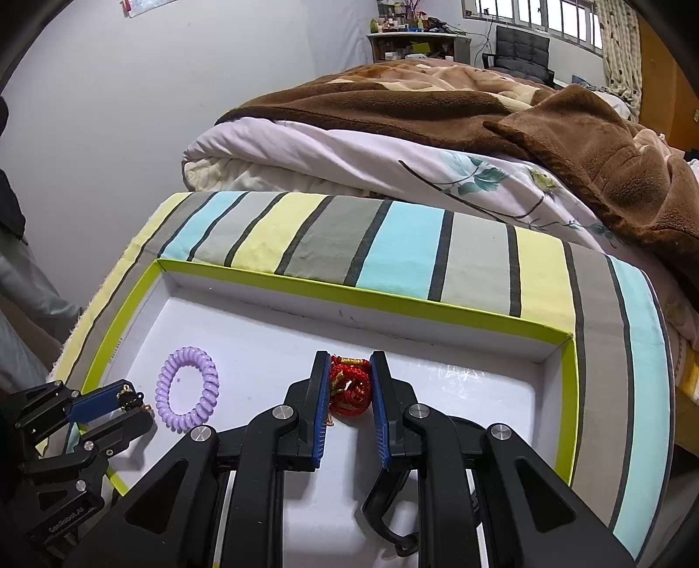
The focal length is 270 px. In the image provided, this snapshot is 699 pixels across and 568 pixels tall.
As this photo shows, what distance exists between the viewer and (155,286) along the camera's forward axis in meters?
0.18

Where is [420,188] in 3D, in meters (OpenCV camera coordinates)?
(0.096, -0.138, 0.328)

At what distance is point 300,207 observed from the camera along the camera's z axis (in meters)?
0.22

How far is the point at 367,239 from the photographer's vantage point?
0.18 m

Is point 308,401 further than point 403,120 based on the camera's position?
No

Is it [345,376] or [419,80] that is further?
[419,80]

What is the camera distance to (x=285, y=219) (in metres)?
0.21

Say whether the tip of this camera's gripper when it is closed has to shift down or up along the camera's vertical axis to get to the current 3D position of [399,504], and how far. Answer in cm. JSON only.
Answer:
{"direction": "down", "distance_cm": 6.0}

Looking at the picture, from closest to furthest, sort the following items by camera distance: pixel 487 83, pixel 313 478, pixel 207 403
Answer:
pixel 313 478
pixel 207 403
pixel 487 83

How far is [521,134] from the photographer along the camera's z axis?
0.29 meters

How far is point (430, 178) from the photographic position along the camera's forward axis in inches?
12.41

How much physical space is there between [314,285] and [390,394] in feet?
0.22

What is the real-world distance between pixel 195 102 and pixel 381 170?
115.7 centimetres

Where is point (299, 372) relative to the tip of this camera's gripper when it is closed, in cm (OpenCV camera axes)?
(-2.7, 0.6, 1.0)

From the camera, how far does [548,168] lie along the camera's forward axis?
0.881 feet

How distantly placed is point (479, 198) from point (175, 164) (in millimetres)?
1264

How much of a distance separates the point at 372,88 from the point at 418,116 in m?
0.16

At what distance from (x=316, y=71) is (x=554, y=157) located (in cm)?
169.7

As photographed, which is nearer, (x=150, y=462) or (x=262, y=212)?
(x=150, y=462)

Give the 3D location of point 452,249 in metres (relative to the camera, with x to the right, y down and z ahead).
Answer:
(0.071, -0.030, 0.170)

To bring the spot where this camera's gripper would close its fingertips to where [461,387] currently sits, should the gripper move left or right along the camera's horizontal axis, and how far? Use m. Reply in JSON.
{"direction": "right", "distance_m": 0.056}

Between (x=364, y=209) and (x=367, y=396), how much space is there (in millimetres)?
147

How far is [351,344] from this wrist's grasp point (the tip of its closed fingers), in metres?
0.02

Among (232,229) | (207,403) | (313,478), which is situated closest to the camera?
(313,478)

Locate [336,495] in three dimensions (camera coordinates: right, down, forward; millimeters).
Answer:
(-5, 94, 99)

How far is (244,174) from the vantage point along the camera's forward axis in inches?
18.38

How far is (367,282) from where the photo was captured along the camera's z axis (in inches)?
6.39
